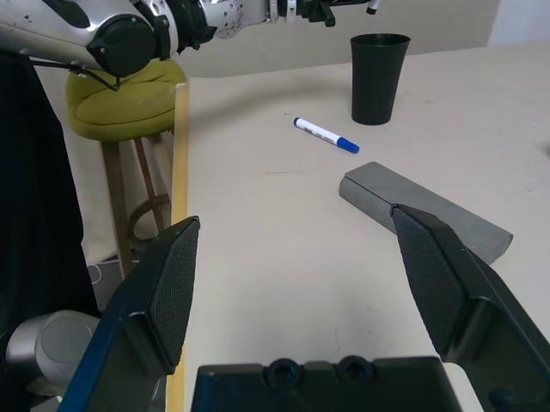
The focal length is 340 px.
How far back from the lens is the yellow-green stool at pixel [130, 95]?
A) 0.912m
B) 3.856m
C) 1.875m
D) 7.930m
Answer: A
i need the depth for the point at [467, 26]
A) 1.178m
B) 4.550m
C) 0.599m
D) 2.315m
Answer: A
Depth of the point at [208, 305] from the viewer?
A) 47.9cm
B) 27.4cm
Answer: B
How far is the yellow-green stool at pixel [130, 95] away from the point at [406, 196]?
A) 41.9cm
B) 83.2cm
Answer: B
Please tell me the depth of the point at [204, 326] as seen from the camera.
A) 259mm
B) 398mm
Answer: A
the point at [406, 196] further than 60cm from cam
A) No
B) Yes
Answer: A
